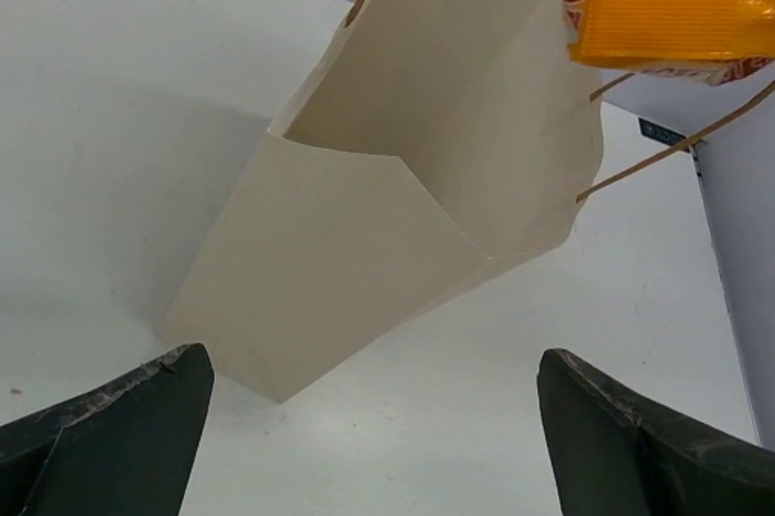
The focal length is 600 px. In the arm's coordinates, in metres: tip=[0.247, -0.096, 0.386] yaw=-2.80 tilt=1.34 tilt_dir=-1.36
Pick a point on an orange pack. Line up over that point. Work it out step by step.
Orange pack: pixel (702, 0)
Where the gripper would land: (150, 494)
Offset right in the picture: about 0.085 m
Offset up in the picture: about 0.115 m
Picture right, in the arm's axes = (cos(yaw), sin(yaw)) = (cos(-2.80), sin(-2.80)) = (-0.942, -0.335)
Picture up, in the arm's axes = (-sin(yaw), cos(yaw)) = (0.335, -0.942)
Move = offset right * picture right + offset up * picture up = 0.085 * (-0.942, -0.335) + 0.115 * (0.335, -0.942) = (-0.042, -0.137) m
Target = tip + move = (0.247, -0.096) + (-0.042, -0.137) = (0.205, -0.233) m
Distance to move = sqrt((-0.042)^2 + (-0.137)^2) = 0.143 m
Lined up before the move (within 0.02 m)? 0.143 >= 0.02, so no
